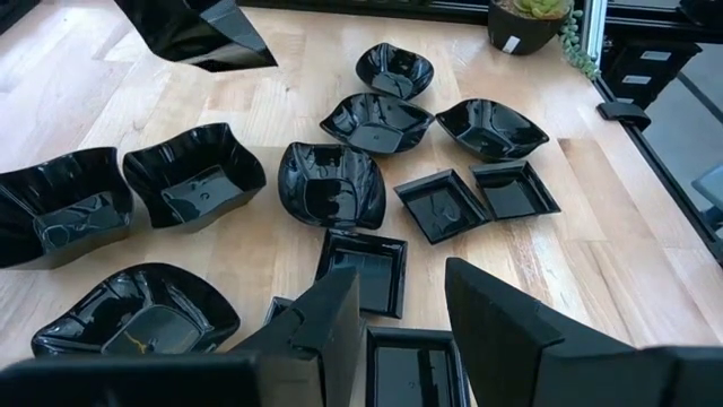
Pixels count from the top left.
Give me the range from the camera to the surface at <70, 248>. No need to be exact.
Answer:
~9 in
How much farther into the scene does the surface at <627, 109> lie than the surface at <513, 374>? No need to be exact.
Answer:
~15 in
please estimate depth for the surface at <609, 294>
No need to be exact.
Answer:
~11 in
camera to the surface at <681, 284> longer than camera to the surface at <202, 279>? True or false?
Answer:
True
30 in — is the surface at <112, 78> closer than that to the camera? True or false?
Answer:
True
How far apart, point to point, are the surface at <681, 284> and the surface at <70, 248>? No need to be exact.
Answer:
~18 in
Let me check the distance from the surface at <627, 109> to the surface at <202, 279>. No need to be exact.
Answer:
~19 in
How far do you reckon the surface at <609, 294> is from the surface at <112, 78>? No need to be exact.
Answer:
~20 in
